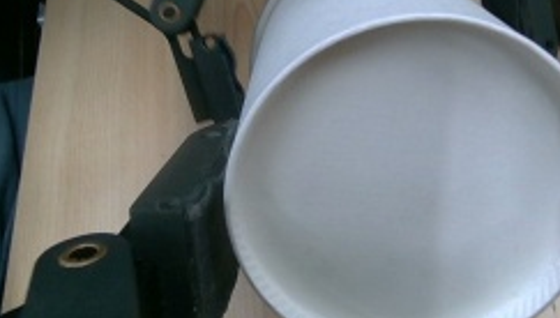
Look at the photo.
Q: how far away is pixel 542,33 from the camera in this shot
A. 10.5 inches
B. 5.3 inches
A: B
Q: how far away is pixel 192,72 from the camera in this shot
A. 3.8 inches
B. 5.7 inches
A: B
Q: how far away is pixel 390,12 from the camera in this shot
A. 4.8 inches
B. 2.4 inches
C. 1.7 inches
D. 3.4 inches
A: B
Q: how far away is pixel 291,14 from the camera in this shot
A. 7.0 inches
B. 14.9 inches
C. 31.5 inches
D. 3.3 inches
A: D
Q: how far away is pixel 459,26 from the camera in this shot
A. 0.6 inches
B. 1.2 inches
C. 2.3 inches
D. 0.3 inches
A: C
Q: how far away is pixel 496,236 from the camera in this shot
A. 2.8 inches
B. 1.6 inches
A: A
